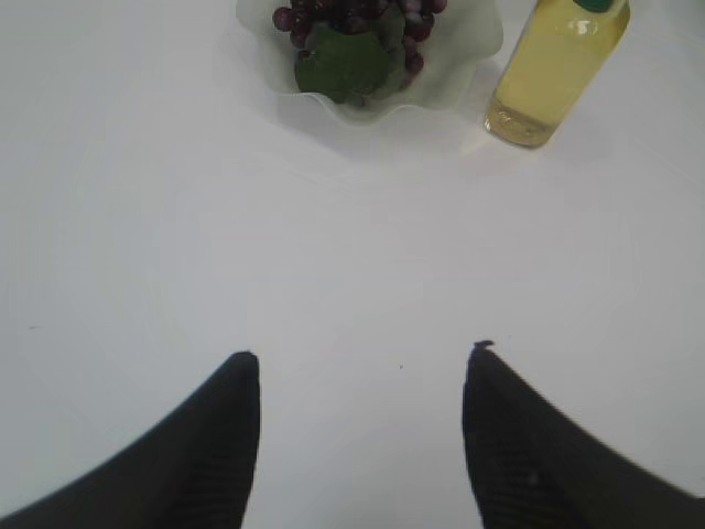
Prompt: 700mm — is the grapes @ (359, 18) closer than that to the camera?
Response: Yes.

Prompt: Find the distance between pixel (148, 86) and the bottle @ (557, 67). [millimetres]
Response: approx 330mm

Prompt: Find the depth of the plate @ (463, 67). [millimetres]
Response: It's about 443mm away.

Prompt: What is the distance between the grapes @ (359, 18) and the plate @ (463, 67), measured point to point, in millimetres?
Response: 93mm or so.

